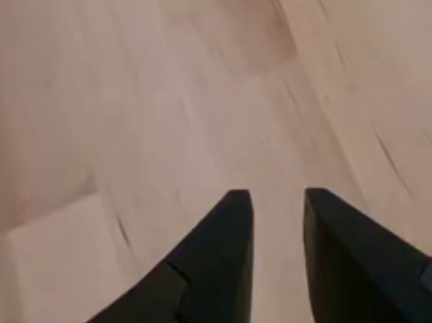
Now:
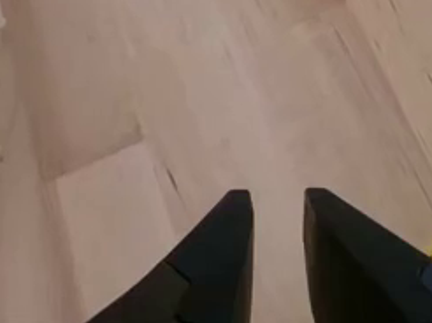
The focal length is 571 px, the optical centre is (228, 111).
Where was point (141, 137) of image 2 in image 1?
[94, 189]
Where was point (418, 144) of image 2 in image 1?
[364, 202]
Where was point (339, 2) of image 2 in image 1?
[291, 57]
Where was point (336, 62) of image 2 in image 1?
[286, 117]
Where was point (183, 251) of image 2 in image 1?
on the gripper
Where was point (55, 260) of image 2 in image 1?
[5, 313]
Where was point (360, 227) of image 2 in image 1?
on the gripper
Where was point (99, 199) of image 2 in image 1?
[50, 251]
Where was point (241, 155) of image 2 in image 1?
[191, 209]
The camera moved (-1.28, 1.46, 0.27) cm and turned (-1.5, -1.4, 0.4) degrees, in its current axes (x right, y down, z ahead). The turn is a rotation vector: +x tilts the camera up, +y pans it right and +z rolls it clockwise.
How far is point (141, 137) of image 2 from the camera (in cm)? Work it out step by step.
In image 1: (94, 189)
Lens distortion: small
With the camera's turn undone = (94, 189) rotated by (1.5, 1.4, -0.4) degrees = (110, 174)
Parallax in y = 174 - 137 = 37 px
Pixels from centre = 174 - 111 = 63 px
Depth = (focal length * move down - pixels from centre * move ahead) / parallax = (571 * 1.46 - 63 * 0.27) / 37 = (833.66 - 17.01) / 37 = 816.65 / 37 = 22.1 cm
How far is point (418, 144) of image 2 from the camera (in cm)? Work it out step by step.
In image 1: (364, 202)
Lens distortion: small
With the camera's turn undone = (364, 202) rotated by (1.5, 1.4, -0.4) degrees = (379, 186)
Parallax in y = 186 - 144 = 42 px
Pixels from centre = 186 - 111 = 75 px
Depth = (focal length * move down - pixels from centre * move ahead) / parallax = (571 * 1.46 - 75 * 0.27) / 42 = (833.66 - 20.25) / 42 = 813.41 / 42 = 19.4 cm
